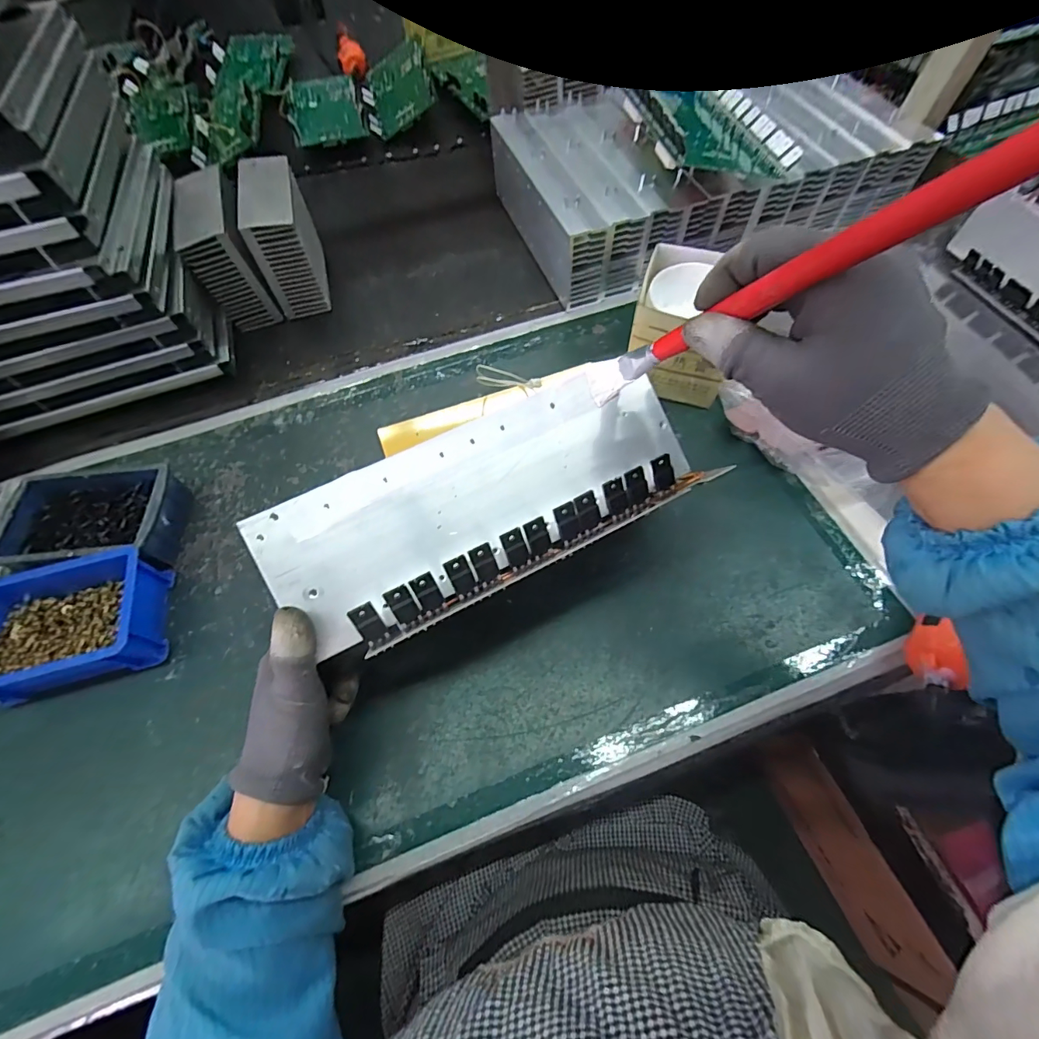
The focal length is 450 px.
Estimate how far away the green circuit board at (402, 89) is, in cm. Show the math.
Edge pixels: (408, 39), (383, 140)
Real size ≈ 19.3 cm
Size in the image = √((408 - 383)² + (140 - 39)²) = 104 px
Distance = focal length · real size / size in the image = 450 · 19.3 / 104 = 83.5 cm
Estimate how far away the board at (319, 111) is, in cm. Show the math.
Edge pixels: (281, 110), (361, 110)
Real size ≈ 14.4 cm
Size in the image = 361 - 281 = 80 px
Distance = focal length · real size / size in the image = 450 · 14.4 / 80 = 81.0 cm
